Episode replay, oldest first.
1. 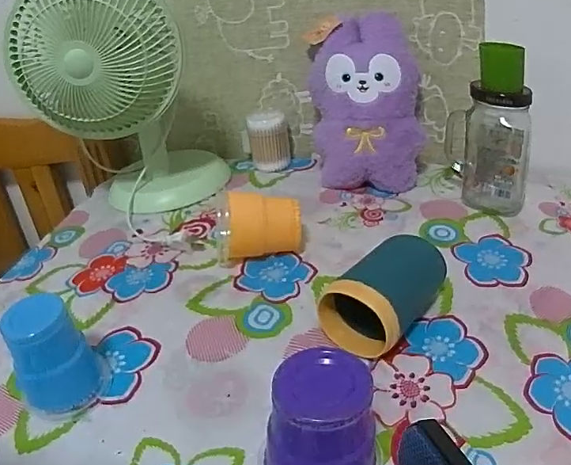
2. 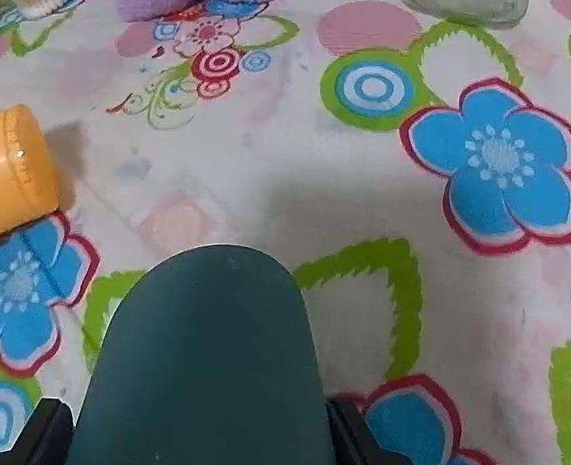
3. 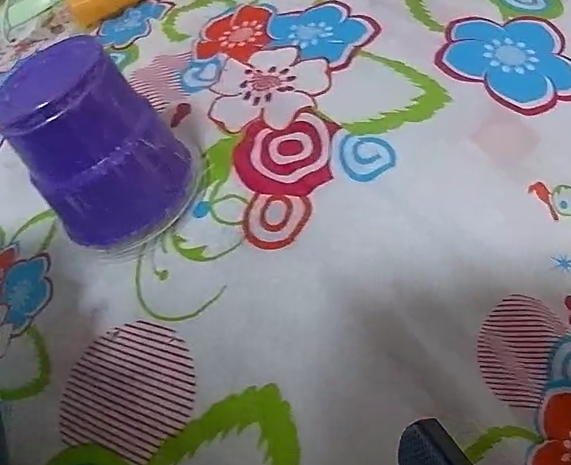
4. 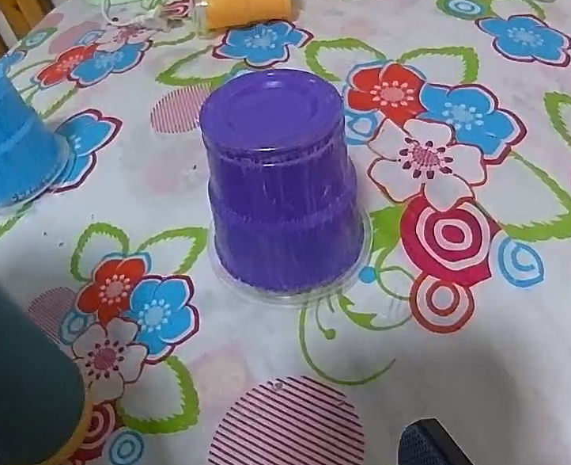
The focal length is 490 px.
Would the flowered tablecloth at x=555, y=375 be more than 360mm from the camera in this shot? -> no
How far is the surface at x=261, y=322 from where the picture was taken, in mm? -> 210mm
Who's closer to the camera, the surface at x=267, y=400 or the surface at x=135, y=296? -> the surface at x=267, y=400
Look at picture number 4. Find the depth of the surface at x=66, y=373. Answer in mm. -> 172mm
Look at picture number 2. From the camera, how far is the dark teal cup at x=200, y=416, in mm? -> 80mm
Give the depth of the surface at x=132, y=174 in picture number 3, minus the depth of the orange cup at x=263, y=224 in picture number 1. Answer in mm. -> -280mm
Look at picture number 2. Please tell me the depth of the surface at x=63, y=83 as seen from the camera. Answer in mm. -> 270mm
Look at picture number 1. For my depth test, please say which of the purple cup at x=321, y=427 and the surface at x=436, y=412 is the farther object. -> the surface at x=436, y=412
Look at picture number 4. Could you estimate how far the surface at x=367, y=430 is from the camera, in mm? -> 173mm
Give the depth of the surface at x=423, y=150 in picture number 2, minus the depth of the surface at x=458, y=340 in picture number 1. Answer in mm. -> -168mm
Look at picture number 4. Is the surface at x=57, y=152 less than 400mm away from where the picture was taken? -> yes
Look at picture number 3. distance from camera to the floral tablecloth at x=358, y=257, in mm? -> 176mm
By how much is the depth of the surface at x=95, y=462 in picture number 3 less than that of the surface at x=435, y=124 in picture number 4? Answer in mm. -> 131mm
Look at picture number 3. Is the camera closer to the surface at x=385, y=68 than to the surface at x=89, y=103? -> no
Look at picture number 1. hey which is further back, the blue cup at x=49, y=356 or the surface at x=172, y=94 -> the surface at x=172, y=94
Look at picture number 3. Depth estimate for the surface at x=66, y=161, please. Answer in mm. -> 170mm
